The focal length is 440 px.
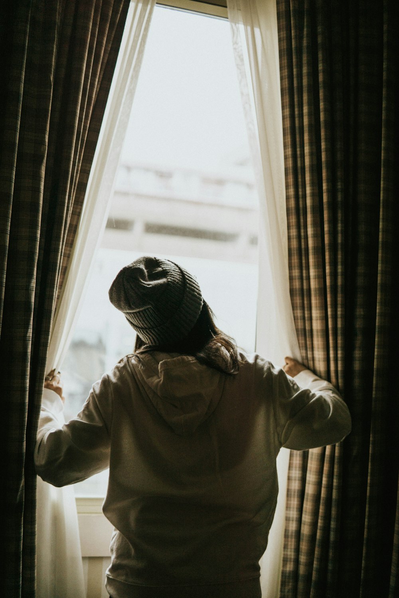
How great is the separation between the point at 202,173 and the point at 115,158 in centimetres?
42

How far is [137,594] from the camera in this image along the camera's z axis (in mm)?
1025

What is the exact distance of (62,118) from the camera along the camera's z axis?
4.35 ft

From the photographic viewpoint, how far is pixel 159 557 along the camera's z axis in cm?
103

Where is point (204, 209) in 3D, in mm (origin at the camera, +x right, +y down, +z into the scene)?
(18, -351, 1748)

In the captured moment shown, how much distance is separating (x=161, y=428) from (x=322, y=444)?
1.51 ft

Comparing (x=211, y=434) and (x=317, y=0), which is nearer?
(x=211, y=434)

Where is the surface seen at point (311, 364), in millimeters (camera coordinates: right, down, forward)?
(380, 224, 1514)

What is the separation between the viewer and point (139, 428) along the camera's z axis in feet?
3.48

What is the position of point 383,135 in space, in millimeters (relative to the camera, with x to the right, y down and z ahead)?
(643, -573, 1553)

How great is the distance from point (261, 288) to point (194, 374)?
30.4 inches

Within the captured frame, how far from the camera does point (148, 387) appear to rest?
1.07 meters

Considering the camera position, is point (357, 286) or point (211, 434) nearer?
point (211, 434)

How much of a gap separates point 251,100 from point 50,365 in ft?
3.74

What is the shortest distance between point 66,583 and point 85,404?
616 millimetres

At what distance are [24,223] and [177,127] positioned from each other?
0.78m

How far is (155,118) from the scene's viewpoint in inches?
66.7

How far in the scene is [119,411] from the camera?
1.07m

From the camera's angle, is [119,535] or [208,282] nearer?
[119,535]

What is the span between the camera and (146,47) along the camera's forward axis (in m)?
1.65

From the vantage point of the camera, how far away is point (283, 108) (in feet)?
5.04
